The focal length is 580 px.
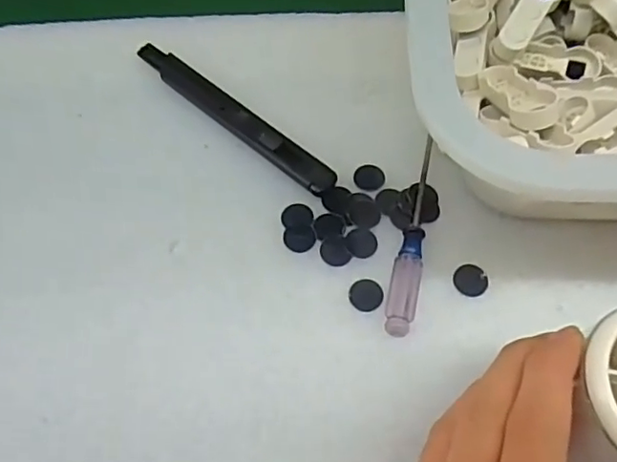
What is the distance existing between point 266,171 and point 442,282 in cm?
10.1

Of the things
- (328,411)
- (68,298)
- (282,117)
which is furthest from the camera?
(68,298)

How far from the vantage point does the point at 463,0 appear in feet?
0.973

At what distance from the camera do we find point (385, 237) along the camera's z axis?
27.5cm

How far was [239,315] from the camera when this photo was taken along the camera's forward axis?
261 millimetres

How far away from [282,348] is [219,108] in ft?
0.433

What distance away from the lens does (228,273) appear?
0.894 ft

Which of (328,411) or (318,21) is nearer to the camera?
(328,411)

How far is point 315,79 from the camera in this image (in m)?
0.329

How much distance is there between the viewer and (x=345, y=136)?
30.7cm

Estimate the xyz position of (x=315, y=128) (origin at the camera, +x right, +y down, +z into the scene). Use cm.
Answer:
(0.4, -5.5, 31.2)

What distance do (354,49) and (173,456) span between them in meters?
0.234

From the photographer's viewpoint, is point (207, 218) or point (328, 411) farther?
point (207, 218)

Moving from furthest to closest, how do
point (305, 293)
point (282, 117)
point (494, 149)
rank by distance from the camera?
point (282, 117) > point (305, 293) > point (494, 149)

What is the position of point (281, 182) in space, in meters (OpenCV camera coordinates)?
(-0.014, -0.024, 0.290)

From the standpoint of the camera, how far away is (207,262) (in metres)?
0.275

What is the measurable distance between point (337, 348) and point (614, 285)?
0.422 ft

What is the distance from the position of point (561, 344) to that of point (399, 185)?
11.6cm

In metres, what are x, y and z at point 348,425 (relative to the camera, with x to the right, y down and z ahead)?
(0.016, 0.079, 0.238)

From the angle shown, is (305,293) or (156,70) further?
(156,70)

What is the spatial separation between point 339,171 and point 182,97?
0.095m

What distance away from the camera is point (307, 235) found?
0.908 feet

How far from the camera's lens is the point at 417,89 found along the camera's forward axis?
21.5 centimetres
